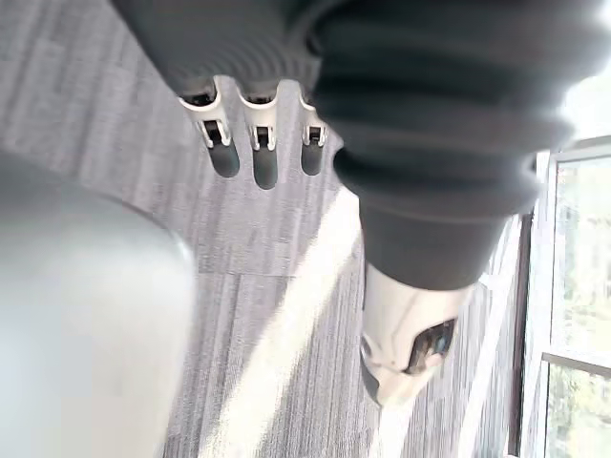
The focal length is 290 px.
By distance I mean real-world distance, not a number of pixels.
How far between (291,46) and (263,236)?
60.7cm

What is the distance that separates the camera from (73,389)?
106mm

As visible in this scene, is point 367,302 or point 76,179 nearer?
point 367,302

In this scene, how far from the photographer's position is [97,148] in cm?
46.4

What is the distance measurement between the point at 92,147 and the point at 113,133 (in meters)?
0.039

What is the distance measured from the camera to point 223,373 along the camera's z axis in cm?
61.1

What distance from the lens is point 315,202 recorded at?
0.748 m

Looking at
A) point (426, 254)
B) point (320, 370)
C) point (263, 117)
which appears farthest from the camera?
point (320, 370)

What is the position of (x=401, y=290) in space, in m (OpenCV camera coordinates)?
(0.026, 0.016, 0.085)

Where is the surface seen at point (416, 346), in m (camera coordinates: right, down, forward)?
(0.035, 0.037, 0.098)

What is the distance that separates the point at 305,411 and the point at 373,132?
84.3 cm

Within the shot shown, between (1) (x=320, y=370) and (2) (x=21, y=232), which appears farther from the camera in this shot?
(1) (x=320, y=370)

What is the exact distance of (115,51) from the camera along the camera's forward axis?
1.555 feet

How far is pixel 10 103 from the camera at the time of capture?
399mm

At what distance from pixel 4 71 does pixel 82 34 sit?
122 mm

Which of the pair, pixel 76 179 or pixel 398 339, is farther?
pixel 76 179

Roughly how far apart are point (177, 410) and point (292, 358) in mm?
270

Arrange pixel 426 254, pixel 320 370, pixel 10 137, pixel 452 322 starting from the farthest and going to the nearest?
1. pixel 320 370
2. pixel 10 137
3. pixel 452 322
4. pixel 426 254

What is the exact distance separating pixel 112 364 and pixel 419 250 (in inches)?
5.00

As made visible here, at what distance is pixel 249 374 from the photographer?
0.650 meters

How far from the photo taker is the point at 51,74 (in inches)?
16.74

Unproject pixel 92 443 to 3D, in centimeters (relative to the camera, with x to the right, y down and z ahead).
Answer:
(-8.6, 8.0, 11.2)

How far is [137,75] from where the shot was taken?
49.5 centimetres
